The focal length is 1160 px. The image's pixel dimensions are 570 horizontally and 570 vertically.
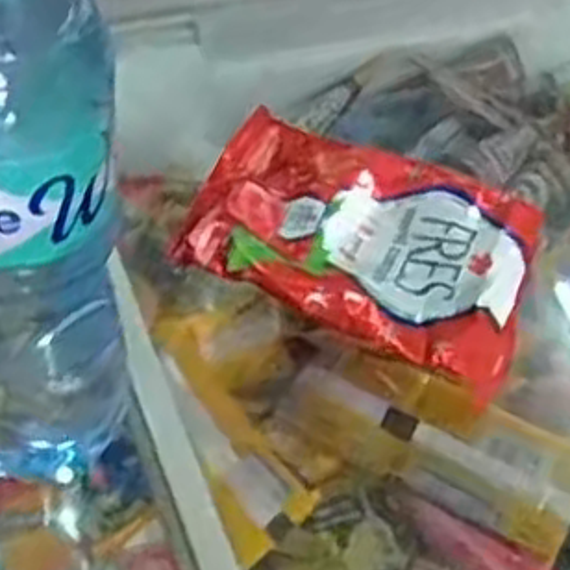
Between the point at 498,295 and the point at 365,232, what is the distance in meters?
0.09

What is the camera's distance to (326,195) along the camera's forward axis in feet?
2.14

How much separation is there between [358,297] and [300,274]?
0.104ft

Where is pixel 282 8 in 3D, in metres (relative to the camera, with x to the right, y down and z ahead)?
(-0.002, -0.214, 0.896)

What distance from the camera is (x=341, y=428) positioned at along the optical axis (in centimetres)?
68.3

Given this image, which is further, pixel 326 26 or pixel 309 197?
pixel 326 26

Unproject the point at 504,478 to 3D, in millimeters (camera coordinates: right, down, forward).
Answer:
(126, 111, 667)

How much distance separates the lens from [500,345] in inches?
23.73

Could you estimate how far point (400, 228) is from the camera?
2.102ft

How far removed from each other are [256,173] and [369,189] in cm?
6.6

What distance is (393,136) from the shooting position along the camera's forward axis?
37.15 inches

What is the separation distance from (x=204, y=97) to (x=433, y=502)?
1.219ft

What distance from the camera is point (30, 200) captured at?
0.39 m

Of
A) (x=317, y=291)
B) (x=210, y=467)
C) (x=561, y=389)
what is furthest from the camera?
(x=561, y=389)

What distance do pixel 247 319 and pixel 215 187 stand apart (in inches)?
4.85

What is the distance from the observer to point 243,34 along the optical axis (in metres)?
0.89

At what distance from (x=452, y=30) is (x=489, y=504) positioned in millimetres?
474

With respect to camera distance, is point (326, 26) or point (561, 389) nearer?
point (561, 389)

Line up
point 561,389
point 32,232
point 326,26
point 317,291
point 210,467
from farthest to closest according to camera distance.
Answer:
point 326,26
point 561,389
point 210,467
point 317,291
point 32,232

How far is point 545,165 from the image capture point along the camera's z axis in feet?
2.85

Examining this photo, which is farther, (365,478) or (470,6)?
(470,6)

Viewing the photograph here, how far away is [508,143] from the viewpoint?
89.1 cm

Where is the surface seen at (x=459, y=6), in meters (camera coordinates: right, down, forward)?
(0.148, -0.237, 0.975)
